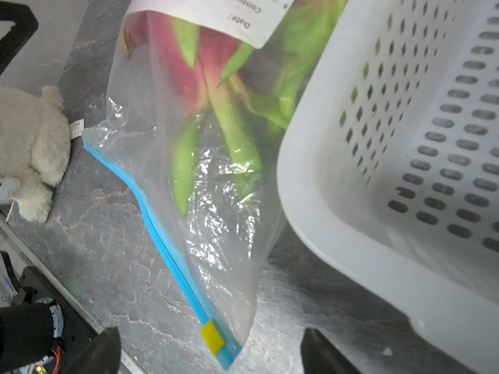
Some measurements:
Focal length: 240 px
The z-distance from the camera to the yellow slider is 12.8 cm.
